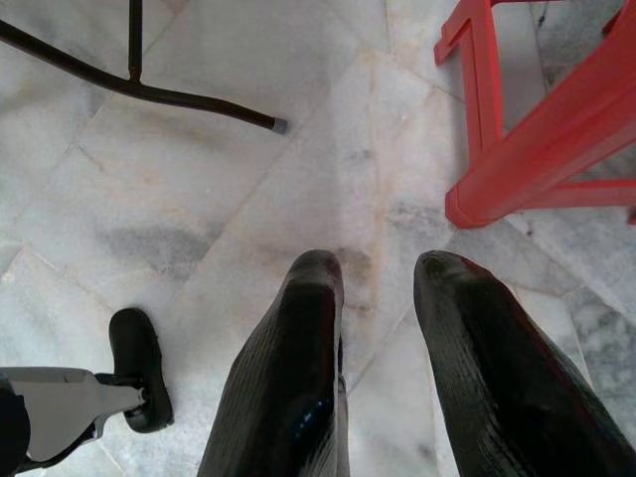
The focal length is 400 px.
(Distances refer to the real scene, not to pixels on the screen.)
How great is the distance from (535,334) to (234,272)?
63.0cm

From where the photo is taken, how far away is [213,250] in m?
0.673

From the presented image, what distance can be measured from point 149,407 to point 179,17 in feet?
2.238

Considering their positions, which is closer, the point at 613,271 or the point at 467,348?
the point at 467,348

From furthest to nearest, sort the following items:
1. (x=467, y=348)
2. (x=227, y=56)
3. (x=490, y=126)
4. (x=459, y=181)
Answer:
(x=227, y=56) → (x=459, y=181) → (x=490, y=126) → (x=467, y=348)

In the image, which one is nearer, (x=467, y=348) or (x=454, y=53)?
(x=467, y=348)

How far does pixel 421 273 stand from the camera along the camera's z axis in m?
0.097

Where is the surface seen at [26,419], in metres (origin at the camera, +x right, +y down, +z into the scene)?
(-0.264, 0.166, 0.359)

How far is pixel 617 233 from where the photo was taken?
0.662 metres

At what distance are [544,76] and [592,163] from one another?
38.3cm

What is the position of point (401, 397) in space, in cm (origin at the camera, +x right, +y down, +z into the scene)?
(13.0, 25.7, 63.1)

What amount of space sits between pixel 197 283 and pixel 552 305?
0.582 metres

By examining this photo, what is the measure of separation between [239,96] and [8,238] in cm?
47.1

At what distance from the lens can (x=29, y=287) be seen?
2.216 feet

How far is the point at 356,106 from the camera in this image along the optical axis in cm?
70.7

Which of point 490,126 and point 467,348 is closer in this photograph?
point 467,348

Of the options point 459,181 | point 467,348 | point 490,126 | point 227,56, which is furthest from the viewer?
point 227,56

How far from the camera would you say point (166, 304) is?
2.173 ft

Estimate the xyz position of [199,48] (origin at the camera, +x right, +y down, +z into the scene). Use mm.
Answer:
(-221, -342, 731)

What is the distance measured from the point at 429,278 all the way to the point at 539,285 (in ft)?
2.170

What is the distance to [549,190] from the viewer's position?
49.1 cm

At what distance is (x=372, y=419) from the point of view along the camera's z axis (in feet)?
2.064

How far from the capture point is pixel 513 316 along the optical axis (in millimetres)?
66
